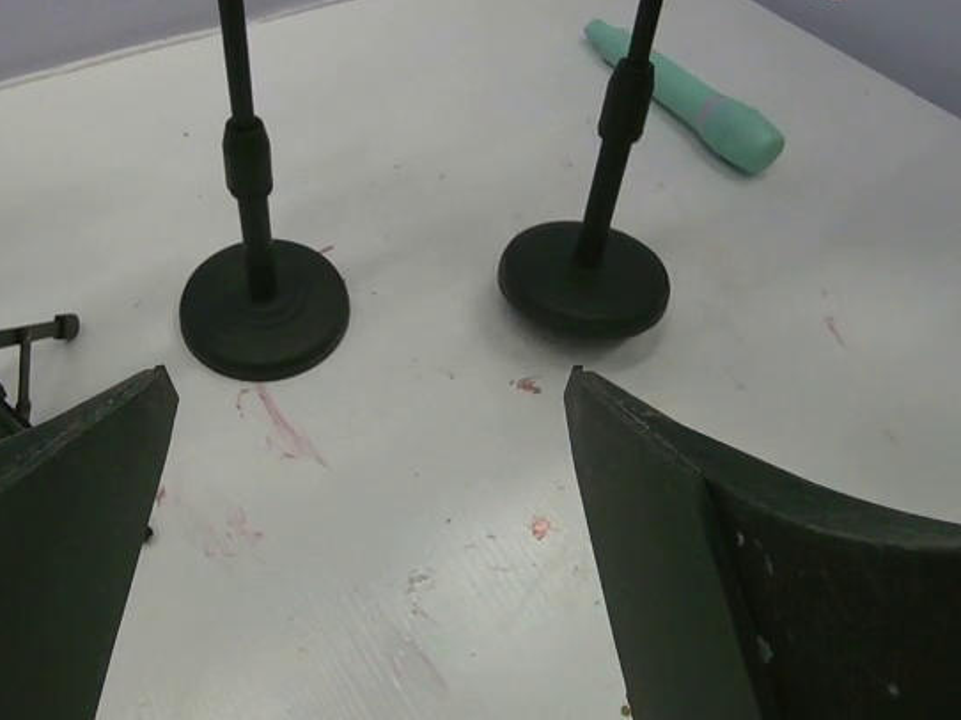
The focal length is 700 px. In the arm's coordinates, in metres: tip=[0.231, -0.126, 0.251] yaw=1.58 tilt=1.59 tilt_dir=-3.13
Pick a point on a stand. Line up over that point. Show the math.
Stand: at (584, 281)
Spot straight below the gripper: (356, 671)
Error right in the picture ≈ 0.134 m
Error up in the picture ≈ 0.213 m
Picture right, in the arm's axes = (cos(yaw), sin(yaw)) = (cos(1.58), sin(1.58)) = (-0.009, 1.000)
Picture up, in the arm's axes = (-sin(yaw), cos(yaw)) = (-1.000, -0.009)
Move = error right × picture right + error up × picture up = 0.134 × (-0.009, 1.000) + 0.213 × (-1.000, -0.009) = (-0.214, 0.132) m
Goal = tip + move = (0.231, -0.126) + (-0.214, 0.132) = (0.017, 0.006) m
Distance to move = √((-0.214)² + 0.132²) = 0.251 m
Lined up before moving (within 0.02 m)? 0.251 ≥ 0.02, so no
